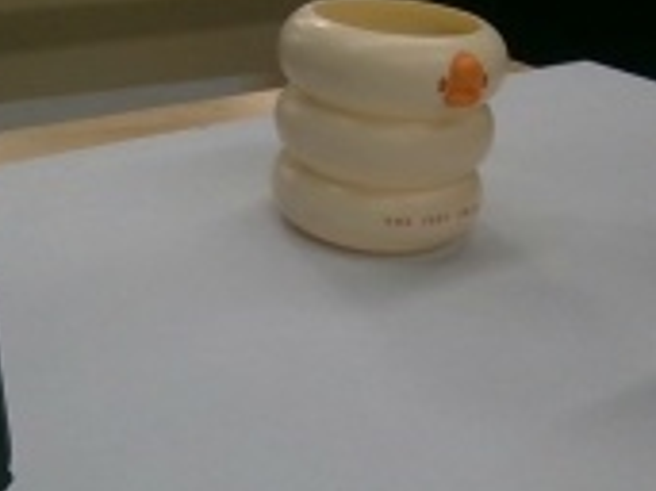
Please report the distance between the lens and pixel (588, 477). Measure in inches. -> 10.5 in
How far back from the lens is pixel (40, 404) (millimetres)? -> 280 mm
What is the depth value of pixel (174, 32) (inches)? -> 70.4 in
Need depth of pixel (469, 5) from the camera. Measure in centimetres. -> 163.6 cm
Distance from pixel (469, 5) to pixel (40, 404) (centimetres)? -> 149.8 cm
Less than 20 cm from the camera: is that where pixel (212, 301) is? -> nope
